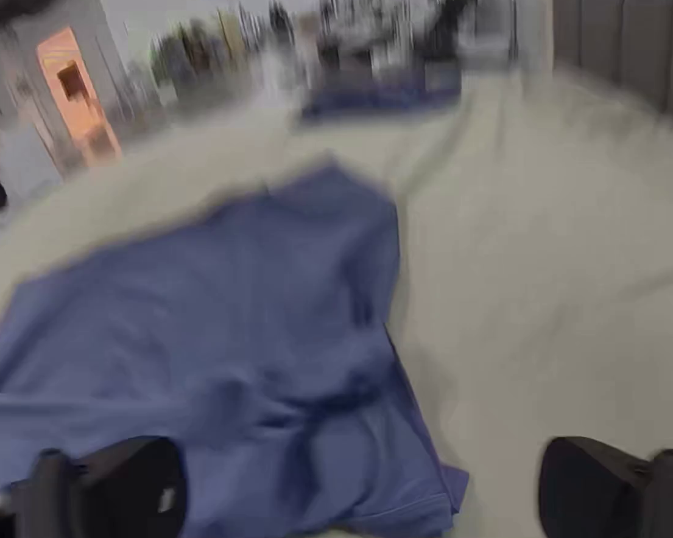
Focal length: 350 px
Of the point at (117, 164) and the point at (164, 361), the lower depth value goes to the point at (164, 361).
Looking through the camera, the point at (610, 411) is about one hundred sixty-two millimetres away.
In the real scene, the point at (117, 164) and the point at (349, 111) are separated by six hundred sixty-one millimetres, point to point.
